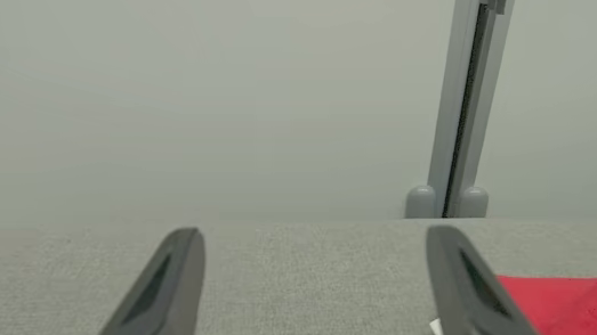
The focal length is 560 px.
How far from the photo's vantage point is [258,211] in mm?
761

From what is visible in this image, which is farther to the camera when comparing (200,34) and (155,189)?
(155,189)

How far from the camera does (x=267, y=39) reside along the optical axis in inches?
26.55

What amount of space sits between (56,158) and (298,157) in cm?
30.8

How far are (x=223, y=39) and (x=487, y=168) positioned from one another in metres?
0.39

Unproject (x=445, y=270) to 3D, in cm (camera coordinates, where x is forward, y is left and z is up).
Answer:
(9.2, -2.5, -1.7)

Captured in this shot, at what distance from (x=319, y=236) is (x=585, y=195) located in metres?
0.54

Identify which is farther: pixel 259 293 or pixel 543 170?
pixel 543 170

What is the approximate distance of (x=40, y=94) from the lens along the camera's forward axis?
0.69 m

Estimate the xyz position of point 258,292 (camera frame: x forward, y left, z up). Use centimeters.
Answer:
(33.1, 2.3, -7.5)

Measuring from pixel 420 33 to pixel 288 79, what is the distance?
0.558 feet

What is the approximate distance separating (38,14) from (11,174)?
0.21 m

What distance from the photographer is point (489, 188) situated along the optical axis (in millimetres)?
768

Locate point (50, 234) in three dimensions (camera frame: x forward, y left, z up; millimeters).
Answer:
(404, 175, -48)

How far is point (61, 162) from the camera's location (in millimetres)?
730

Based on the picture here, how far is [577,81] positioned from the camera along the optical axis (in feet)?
2.31

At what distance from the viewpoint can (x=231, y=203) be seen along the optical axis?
0.76 meters

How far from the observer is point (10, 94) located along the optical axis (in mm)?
689

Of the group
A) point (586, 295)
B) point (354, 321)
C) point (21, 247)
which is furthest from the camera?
point (21, 247)

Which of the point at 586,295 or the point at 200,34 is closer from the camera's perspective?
the point at 586,295

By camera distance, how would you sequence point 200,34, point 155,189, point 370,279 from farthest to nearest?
point 155,189 → point 200,34 → point 370,279

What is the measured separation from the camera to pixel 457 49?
0.69 metres

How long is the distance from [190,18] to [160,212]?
0.861 ft
